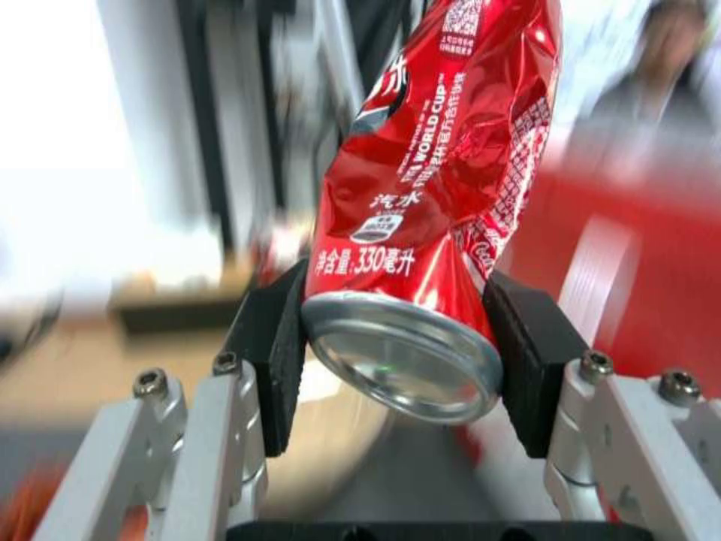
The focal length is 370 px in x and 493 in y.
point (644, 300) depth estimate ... 21.7 centimeters
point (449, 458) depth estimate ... 35.2 centimeters
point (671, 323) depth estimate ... 20.6 centimeters
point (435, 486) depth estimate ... 33.3 centimeters
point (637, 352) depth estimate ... 22.5 centimeters
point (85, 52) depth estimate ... 60.3 centimeters
